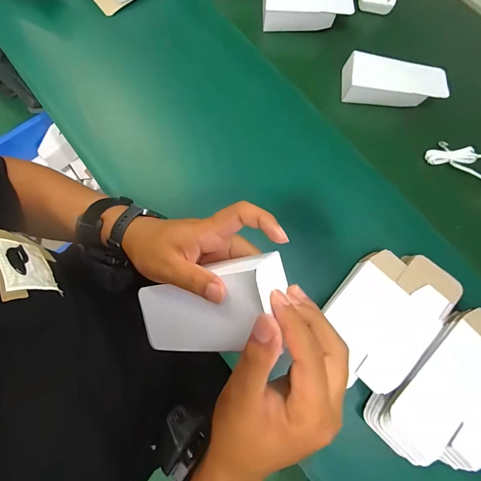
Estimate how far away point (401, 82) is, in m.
0.440
